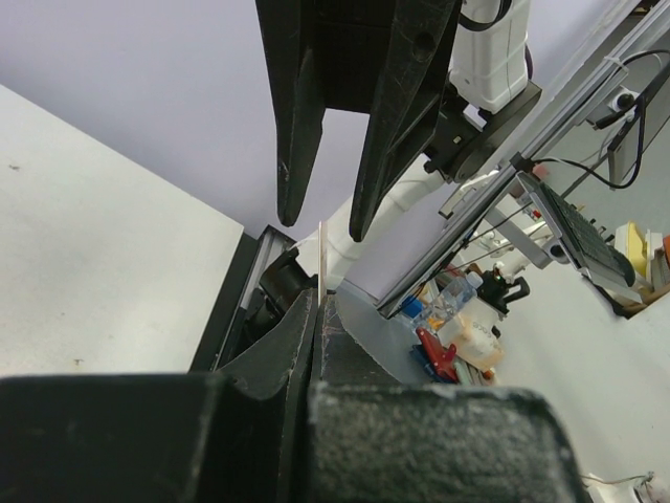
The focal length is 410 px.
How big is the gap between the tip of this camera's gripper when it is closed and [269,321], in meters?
0.429

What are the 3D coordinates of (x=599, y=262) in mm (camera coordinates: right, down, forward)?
(413, 10, 632)

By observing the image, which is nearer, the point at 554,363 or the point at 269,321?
the point at 269,321

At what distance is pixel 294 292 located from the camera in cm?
50.1

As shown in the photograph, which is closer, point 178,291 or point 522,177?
point 178,291

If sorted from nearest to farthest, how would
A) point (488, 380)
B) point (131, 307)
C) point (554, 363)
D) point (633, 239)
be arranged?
point (131, 307) → point (488, 380) → point (554, 363) → point (633, 239)

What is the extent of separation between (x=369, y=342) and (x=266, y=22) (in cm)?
66.7

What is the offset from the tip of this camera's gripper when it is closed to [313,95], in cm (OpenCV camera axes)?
(-0.4, -9.2, 4.2)

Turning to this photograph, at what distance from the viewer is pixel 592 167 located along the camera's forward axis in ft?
2.098

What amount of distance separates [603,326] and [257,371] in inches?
104.82

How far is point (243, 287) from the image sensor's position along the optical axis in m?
0.664

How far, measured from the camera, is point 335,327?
10.7 centimetres

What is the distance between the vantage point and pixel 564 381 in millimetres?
2130

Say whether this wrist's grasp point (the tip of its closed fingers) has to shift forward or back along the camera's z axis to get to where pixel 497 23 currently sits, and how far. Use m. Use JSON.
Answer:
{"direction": "forward", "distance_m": 0.172}

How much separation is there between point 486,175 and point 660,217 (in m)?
2.575

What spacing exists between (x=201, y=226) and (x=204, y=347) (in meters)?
0.262

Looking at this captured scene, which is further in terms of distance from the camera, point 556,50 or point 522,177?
point 556,50

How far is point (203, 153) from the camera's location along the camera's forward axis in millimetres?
760

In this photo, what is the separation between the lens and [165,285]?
0.558 metres

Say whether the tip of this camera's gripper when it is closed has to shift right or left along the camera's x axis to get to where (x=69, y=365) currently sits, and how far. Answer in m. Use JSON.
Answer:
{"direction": "left", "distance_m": 0.254}

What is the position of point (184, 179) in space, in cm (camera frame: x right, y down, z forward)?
(-28.1, -14.5, 78.1)

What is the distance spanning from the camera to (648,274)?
91.37 inches

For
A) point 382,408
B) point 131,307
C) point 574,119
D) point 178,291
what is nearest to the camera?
point 382,408

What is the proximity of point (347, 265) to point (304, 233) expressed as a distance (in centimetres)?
36.3

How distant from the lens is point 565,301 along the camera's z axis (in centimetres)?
251.1

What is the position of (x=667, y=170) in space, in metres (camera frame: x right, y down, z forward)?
(2.267, -0.581, 2.755)

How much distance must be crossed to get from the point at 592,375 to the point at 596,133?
6.023 feet
